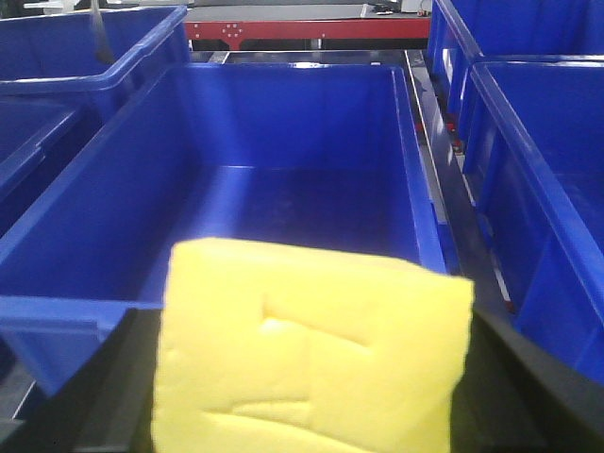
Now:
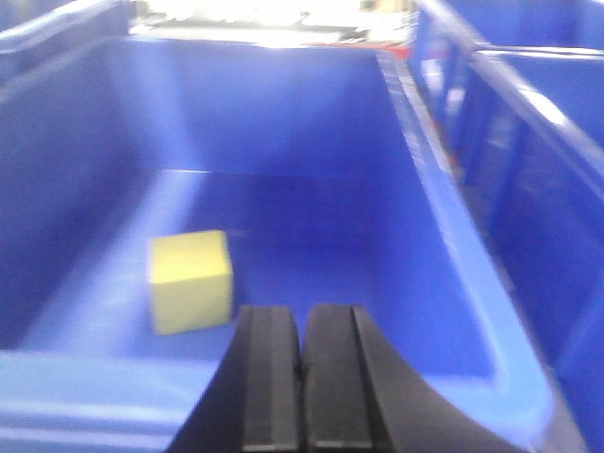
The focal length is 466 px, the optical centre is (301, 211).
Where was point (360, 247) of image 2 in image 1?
[376, 227]
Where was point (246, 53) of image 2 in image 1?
[283, 73]
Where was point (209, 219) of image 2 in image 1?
[258, 207]
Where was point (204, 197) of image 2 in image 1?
[253, 189]
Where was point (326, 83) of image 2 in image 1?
[348, 94]
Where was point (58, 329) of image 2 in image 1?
[158, 291]
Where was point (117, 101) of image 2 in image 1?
[184, 115]
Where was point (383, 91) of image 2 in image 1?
[391, 104]
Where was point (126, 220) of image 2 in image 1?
[196, 209]
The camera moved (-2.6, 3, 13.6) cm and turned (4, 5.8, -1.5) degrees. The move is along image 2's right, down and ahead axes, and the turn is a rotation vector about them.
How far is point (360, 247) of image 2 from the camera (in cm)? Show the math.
In image 1: (376, 227)
Lens distortion: small
Corrected for the turn = (376, 227) rotated by (-4, -5.8, 1.5) degrees = (328, 261)
Disparity in x = 328 - 360 = -32 px
Pixels from centre = 328 - 301 = 27 px
Depth = (focal length * move right - pixels from centre * move ahead) / disparity = (466 * (-2.6) - 27 * 13.6) / (-32) = (-1211.6 - 367.2) / (-32) = -1578.8 / (-32) = 49.3 cm
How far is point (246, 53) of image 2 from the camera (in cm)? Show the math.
In image 1: (283, 73)
Lens distortion: small
Corrected for the turn = (283, 73) rotated by (-4, -5.8, 1.5) degrees = (239, 106)
Disparity in y = 106 - 53 = 53 px
Pixels from centre = 106 - 211 = -105 px
Depth = (focal length * move down - pixels from centre * move ahead) / disparity = (466 * 3 - (-105) * 13.6) / 53 = (1398 - (-1428)) / 53 = 2826 / 53 = 53.3 cm
